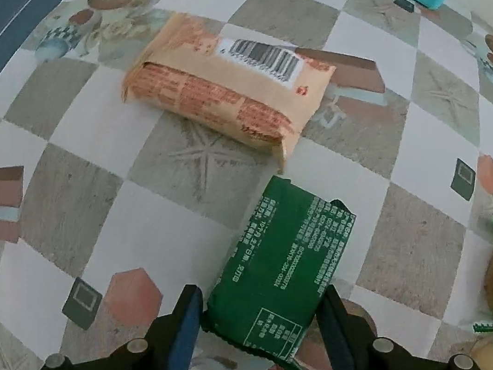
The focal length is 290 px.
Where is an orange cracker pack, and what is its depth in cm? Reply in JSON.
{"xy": [253, 92], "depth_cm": 12.2}
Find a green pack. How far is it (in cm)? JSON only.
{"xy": [266, 294], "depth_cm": 11.0}
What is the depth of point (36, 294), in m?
0.129
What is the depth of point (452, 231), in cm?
15.0
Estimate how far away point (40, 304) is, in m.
0.129
